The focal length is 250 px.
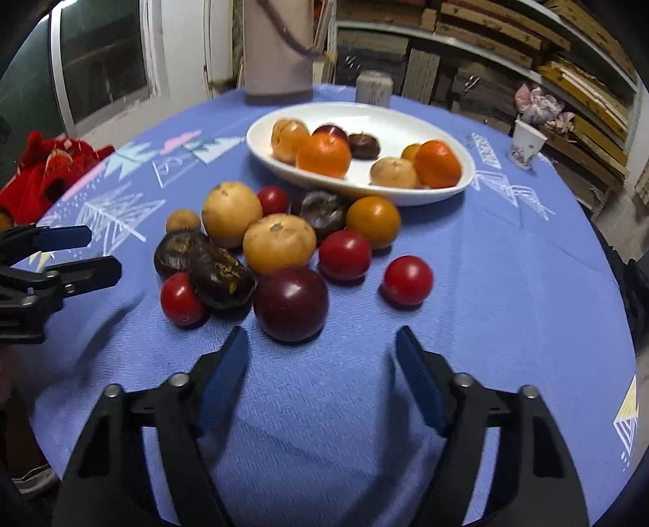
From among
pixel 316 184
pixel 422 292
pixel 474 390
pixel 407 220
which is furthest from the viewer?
pixel 407 220

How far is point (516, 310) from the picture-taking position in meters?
0.146

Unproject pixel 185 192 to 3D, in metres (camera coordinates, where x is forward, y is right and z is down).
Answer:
(0.224, -0.140, -0.077)

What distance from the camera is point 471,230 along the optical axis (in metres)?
0.201

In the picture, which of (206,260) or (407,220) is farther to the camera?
(407,220)

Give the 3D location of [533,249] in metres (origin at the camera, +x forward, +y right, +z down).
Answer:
(0.190, 0.222, -0.019)

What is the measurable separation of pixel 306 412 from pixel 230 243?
0.373 feet

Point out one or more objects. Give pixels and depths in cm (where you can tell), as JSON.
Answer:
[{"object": "dark purple plum", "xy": [291, 303], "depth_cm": 11.6}, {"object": "orange tomato", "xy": [374, 221], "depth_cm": 15.6}, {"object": "red cloth", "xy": [49, 170]}, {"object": "white oval dish", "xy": [389, 118], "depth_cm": 31.8}]

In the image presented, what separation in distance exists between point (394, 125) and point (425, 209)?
0.187 metres

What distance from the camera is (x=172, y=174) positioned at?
0.831 feet

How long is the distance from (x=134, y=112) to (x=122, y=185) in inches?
45.35

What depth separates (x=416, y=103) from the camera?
1.689ft

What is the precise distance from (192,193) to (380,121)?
0.281m

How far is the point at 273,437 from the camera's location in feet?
0.323

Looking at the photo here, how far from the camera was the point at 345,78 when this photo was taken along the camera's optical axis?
1.135m

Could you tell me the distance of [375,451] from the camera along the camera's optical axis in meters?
0.094

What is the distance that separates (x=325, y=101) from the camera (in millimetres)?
457

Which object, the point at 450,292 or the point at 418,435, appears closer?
the point at 418,435
